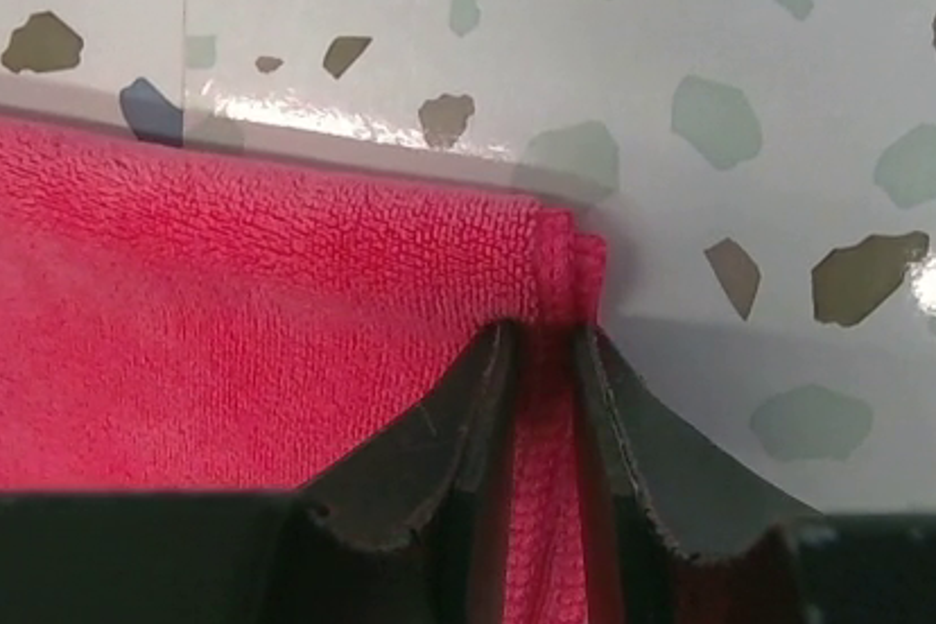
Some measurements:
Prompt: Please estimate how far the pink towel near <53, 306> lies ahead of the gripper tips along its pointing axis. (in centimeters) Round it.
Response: 2 cm

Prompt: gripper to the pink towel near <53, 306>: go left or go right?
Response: left

